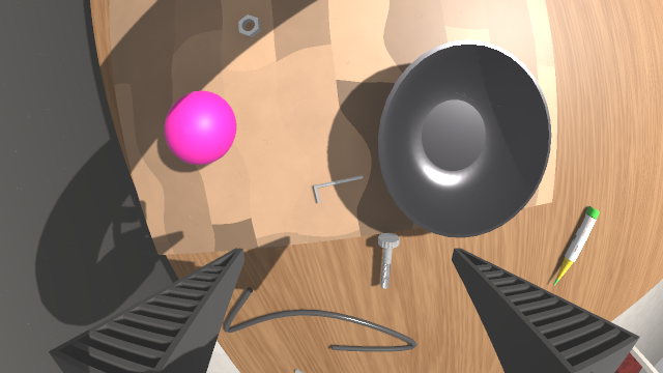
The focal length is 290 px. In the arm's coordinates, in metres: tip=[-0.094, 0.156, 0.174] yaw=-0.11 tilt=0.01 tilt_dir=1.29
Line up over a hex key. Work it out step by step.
Hex key: at (332, 183)
Spot straight below the gripper: (340, 179)
Offset right in the picture: about -0.007 m
Offset up in the picture: about -0.003 m
Picture right, in the arm's axes = (cos(yaw), sin(yaw)) = (cos(-0.11), sin(-0.11)) = (0.994, -0.110)
Picture up, in the arm's axes = (-sin(yaw), cos(yaw)) = (0.110, 0.994)
Move = offset right * picture right + offset up * picture up = -0.007 * (0.994, -0.110) + (-0.003) * (0.110, 0.994) = (-0.007, -0.002) m
Target = tip + move = (-0.094, 0.156) + (-0.007, -0.002) = (-0.101, 0.154) m
Distance to move = sqrt((-0.007)^2 + (-0.002)^2) = 0.007 m
Lined up before moving (within 0.02 m)? 0.007 < 0.02, so yes
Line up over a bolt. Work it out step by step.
Bolt: at (388, 244)
Spot straight below the gripper: (340, 179)
Offset right in the picture: about 0.043 m
Offset up in the picture: about -0.051 m
Picture right, in the arm's axes = (cos(yaw), sin(yaw)) = (cos(-0.11), sin(-0.11)) = (0.994, -0.110)
Picture up, in the arm's axes = (-sin(yaw), cos(yaw)) = (0.110, 0.994)
Move = offset right * picture right + offset up * picture up = 0.043 * (0.994, -0.110) + (-0.051) * (0.110, 0.994) = (0.037, -0.055) m
Target = tip + move = (-0.094, 0.156) + (0.037, -0.055) = (-0.057, 0.101) m
Distance to move = sqrt(0.037^2 + (-0.055)^2) = 0.066 m
Lined up before moving (within 0.02 m)? 0.066 >= 0.02, so no
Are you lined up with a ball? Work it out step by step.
Ball: at (200, 127)
Spot straight below the gripper: (340, 179)
Offset right in the picture: about -0.096 m
Offset up in the picture: about 0.050 m
Picture right, in the arm's axes = (cos(yaw), sin(yaw)) = (cos(-0.11), sin(-0.11)) = (0.994, -0.110)
Picture up, in the arm's axes = (-sin(yaw), cos(yaw)) = (0.110, 0.994)
Move = offset right * picture right + offset up * picture up = -0.096 * (0.994, -0.110) + 0.050 * (0.110, 0.994) = (-0.090, 0.060) m
Target = tip + move = (-0.094, 0.156) + (-0.090, 0.060) = (-0.184, 0.216) m
Distance to move = sqrt((-0.090)^2 + 0.060^2) = 0.108 m
Lined up (within 0.02 m)? 0.108 >= 0.02, so no
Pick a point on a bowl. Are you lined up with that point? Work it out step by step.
Bowl: at (464, 139)
Spot straight below the gripper: (340, 179)
Offset right in the picture: about 0.106 m
Offset up in the picture: about 0.039 m
Picture right, in the arm's axes = (cos(yaw), sin(yaw)) = (cos(-0.11), sin(-0.11)) = (0.994, -0.110)
Picture up, in the arm's axes = (-sin(yaw), cos(yaw)) = (0.110, 0.994)
Move = offset right * picture right + offset up * picture up = 0.106 * (0.994, -0.110) + 0.039 * (0.110, 0.994) = (0.110, 0.027) m
Target = tip + move = (-0.094, 0.156) + (0.110, 0.027) = (0.016, 0.183) m
Distance to move = sqrt(0.110^2 + 0.027^2) = 0.113 m
Lined up (within 0.02 m)? 0.113 >= 0.02, so no
